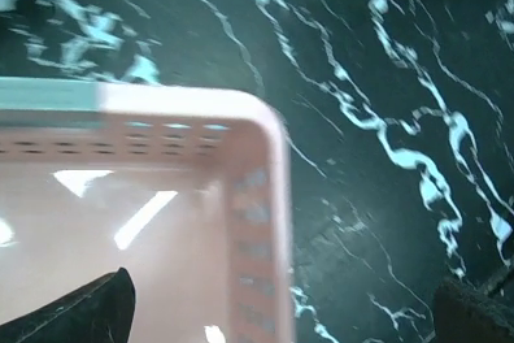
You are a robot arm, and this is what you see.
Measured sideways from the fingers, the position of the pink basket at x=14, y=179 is 5.0 inches left.
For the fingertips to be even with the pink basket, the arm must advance 3.5 inches.
